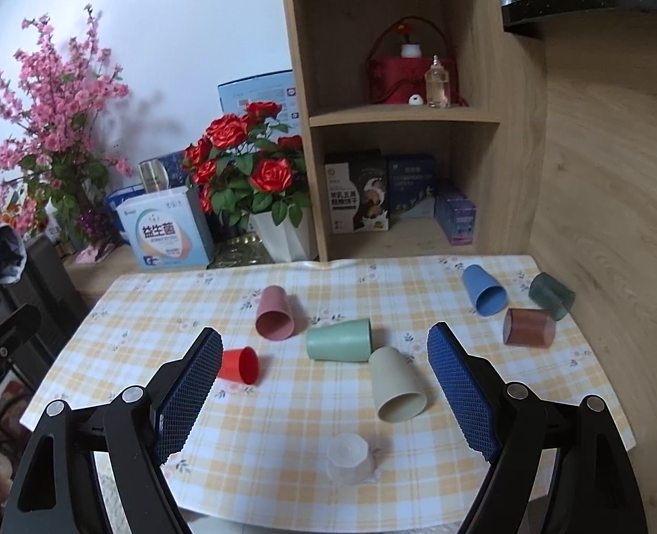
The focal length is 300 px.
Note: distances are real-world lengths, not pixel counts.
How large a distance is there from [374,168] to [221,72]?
59.3 centimetres

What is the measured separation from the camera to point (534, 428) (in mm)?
58

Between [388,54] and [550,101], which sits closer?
[550,101]

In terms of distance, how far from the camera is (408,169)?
871mm

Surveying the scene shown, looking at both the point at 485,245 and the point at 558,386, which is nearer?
the point at 558,386

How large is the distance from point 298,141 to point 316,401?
0.554m

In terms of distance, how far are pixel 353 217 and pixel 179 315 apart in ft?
1.825

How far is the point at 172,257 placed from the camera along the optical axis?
2.817ft

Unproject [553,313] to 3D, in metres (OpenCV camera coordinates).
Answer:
(0.455, 0.100, 0.484)

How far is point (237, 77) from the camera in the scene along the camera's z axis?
80.3 centimetres

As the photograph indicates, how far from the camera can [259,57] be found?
76.4cm

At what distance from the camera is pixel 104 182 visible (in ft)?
3.223

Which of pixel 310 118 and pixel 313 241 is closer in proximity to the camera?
pixel 310 118

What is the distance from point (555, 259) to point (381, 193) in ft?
1.685

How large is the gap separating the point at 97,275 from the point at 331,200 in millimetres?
911

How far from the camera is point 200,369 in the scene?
9.6 centimetres

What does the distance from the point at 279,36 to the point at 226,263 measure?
0.724 m

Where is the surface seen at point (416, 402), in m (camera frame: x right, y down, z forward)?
(0.128, 0.198, 0.397)

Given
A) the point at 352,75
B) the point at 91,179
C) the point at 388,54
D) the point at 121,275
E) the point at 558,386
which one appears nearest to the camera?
the point at 558,386

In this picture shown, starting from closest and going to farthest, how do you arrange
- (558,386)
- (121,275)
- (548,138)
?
(558,386) < (548,138) < (121,275)

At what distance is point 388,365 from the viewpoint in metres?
0.416

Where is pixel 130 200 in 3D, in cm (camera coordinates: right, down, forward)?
(-61.4, -19.9, 77.9)

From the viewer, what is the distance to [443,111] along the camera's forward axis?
0.523m
